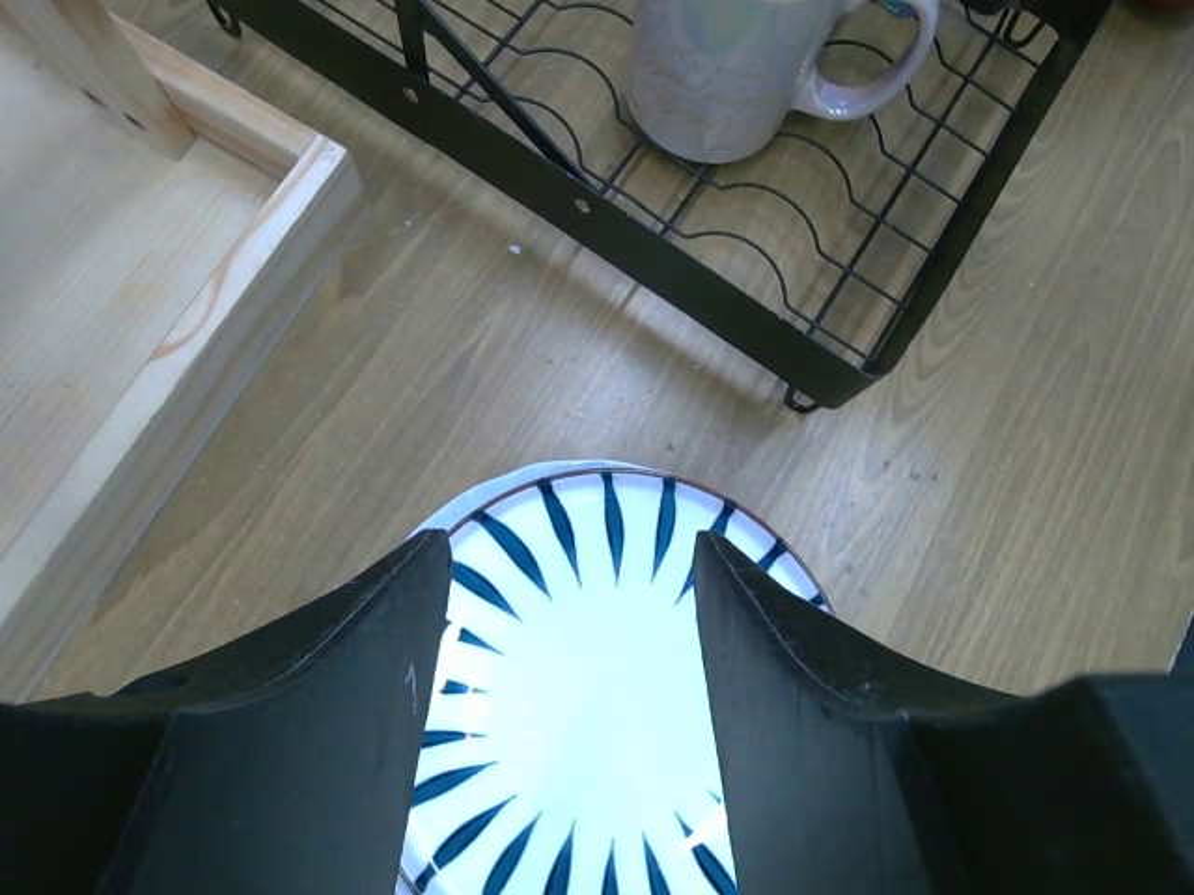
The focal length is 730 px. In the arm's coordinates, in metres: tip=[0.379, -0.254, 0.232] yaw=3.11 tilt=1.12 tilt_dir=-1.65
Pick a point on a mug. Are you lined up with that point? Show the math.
Mug: pixel (722, 66)
Going straight down, the gripper lands at: (556, 595)
Offset right in the image ≈ 0.069 m
Offset up in the image ≈ 0.221 m
Image right, in the arm's axes = (cos(yaw), sin(yaw)) = (cos(3.11), sin(3.11)) = (-1.000, 0.032)
Image up, in the arm's axes = (-sin(yaw), cos(yaw)) = (-0.032, -1.000)
Move = offset right * image right + offset up * image up = 0.069 * (-1.000, 0.032) + 0.221 * (-0.032, -1.000) = (-0.076, -0.219) m
Target = tip + move = (0.379, -0.254) + (-0.076, -0.219) = (0.303, -0.473) m
Length of the move = sqrt((-0.076)^2 + (-0.219)^2) = 0.232 m
Lined up (within 0.02 m)? 0.232 >= 0.02, so no
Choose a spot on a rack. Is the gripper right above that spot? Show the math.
Rack: pixel (814, 252)
Going straight down, the gripper lands at: (556, 595)
Offset right in the image ≈ 0.140 m
Offset up in the image ≈ 0.187 m
Image right, in the arm's axes = (cos(yaw), sin(yaw)) = (cos(3.11), sin(3.11)) = (-1.000, 0.032)
Image up, in the arm's axes = (-sin(yaw), cos(yaw)) = (-0.032, -1.000)
Move = offset right * image right + offset up * image up = 0.140 * (-1.000, 0.032) + 0.187 * (-0.032, -1.000) = (-0.146, -0.183) m
Target = tip + move = (0.379, -0.254) + (-0.146, -0.183) = (0.233, -0.437) m
Length of the move = sqrt((-0.146)^2 + (-0.183)^2) = 0.234 m
Lined up (within 0.02 m)? 0.234 >= 0.02, so no
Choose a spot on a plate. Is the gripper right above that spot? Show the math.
Plate: pixel (566, 778)
Going straight down, the gripper lands at: (556, 595)
Offset right in the image ≈ 0.004 m
Offset up in the image ≈ -0.074 m
Image right, in the arm's axes = (cos(yaw), sin(yaw)) = (cos(3.11), sin(3.11)) = (-1.000, 0.032)
Image up, in the arm's axes = (-sin(yaw), cos(yaw)) = (-0.032, -1.000)
Move = offset right * image right + offset up * image up = 0.004 * (-1.000, 0.032) + (-0.074) * (-0.032, -1.000) = (-0.002, 0.074) m
Target = tip + move = (0.379, -0.254) + (-0.002, 0.074) = (0.377, -0.180) m
Length of the move = sqrt((-0.002)^2 + 0.074^2) = 0.074 m
Lined up (within 0.02 m)? 0.074 >= 0.02, so no
